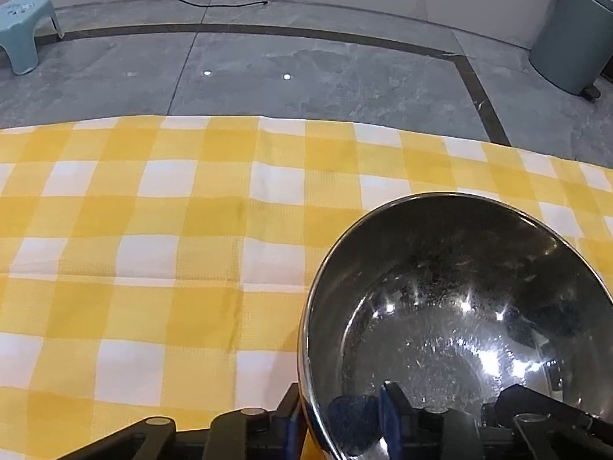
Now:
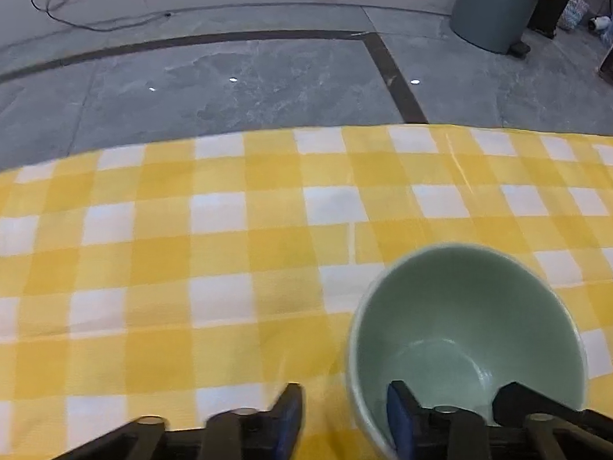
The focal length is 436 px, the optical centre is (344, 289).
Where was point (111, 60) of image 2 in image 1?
[209, 36]
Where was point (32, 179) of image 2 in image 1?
[275, 131]
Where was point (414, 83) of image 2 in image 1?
[501, 111]
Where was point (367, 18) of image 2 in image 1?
[456, 41]
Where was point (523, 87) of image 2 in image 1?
[593, 130]
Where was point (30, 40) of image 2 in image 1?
[119, 1]
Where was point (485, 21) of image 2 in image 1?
[564, 62]
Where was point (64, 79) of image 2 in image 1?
[158, 46]
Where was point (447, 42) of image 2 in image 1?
[527, 76]
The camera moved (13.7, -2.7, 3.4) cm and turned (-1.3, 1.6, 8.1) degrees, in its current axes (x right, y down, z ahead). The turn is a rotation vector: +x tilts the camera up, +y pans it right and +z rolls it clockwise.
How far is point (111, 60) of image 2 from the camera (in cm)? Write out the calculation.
In image 1: (209, 36)
Lens distortion: too large to triangulate
Estimated depth ≈ 91.1 cm
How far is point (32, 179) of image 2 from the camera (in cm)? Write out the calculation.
In image 1: (275, 131)
Lens distortion: too large to triangulate
Estimated depth ≈ 22.0 cm
